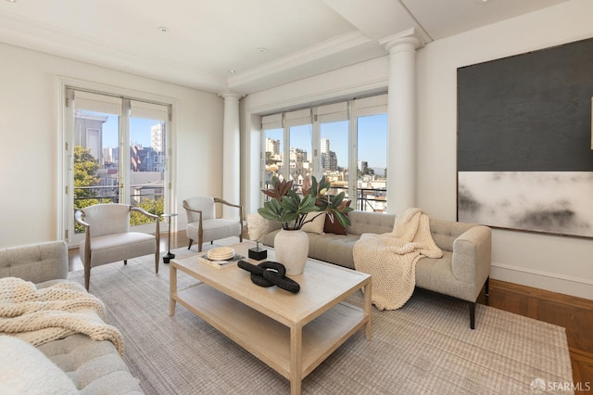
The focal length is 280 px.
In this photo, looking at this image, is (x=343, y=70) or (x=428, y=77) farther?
(x=343, y=70)

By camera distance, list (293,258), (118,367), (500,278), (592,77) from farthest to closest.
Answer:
(500,278) → (592,77) → (293,258) → (118,367)

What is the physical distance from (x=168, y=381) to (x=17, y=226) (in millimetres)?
3802

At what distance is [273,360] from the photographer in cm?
145

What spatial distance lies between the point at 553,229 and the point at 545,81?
4.75ft

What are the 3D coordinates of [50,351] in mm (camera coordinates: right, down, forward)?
(-988, 619, 1118)

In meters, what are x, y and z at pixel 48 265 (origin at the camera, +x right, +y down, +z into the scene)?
(-1.64, 0.45, 1.85)

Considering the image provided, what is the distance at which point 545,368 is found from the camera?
1636 mm

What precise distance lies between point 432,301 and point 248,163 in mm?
4314

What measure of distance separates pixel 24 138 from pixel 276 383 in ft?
14.9

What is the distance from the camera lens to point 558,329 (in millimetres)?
2057

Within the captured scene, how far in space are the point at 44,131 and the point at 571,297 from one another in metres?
6.51

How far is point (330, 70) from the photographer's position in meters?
4.37

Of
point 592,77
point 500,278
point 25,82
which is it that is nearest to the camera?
point 592,77

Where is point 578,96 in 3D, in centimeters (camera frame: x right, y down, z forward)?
(260, -93, 257)

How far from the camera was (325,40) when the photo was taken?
12.3 feet

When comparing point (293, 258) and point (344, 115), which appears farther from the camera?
point (344, 115)

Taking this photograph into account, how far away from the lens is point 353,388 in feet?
4.88

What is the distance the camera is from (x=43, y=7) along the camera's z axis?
3.01m

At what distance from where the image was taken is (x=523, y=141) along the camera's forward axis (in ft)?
9.32

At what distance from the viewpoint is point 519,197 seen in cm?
287

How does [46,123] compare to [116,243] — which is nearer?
[116,243]

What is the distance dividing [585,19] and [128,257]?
194 inches
